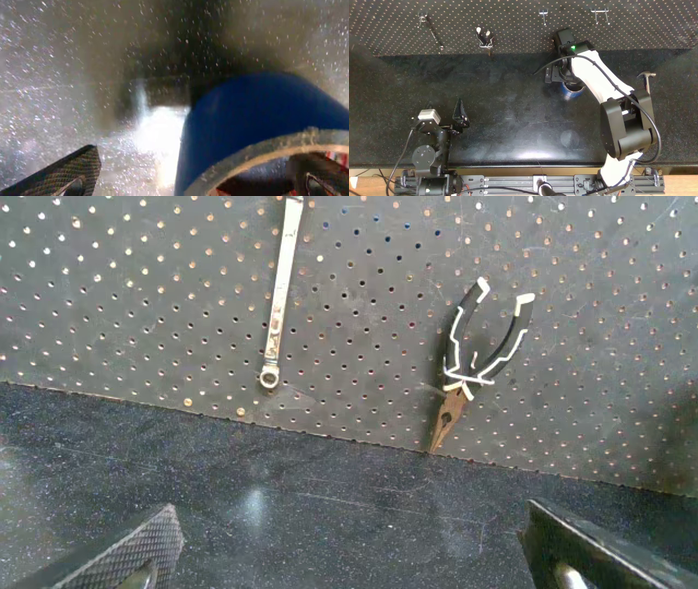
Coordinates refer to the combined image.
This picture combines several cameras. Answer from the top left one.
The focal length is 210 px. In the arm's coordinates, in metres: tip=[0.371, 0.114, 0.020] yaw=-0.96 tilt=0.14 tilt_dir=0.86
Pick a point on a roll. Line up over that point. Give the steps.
Roll: at (258, 115)
Going straight down, the gripper lands at: (197, 129)
Gap right in the image: about 0.021 m
Gap up in the image: about 0.032 m
Image right, in the arm's axes = (cos(yaw), sin(yaw)) = (cos(-0.96), sin(-0.96)) = (0.574, -0.819)
Image up, in the arm's axes = (-sin(yaw), cos(yaw)) = (0.819, 0.574)
Move = gap right * image right + gap up * image up = 0.021 * (0.574, -0.819) + 0.032 * (0.819, 0.574) = (0.038, 0.001) m
Goal = tip + move = (0.371, 0.114) + (0.038, 0.001) = (0.409, 0.115) m
Distance to move = sqrt(0.038^2 + 0.001^2) = 0.038 m
Lined up already (within 0.02 m)? 0.038 >= 0.02, so no
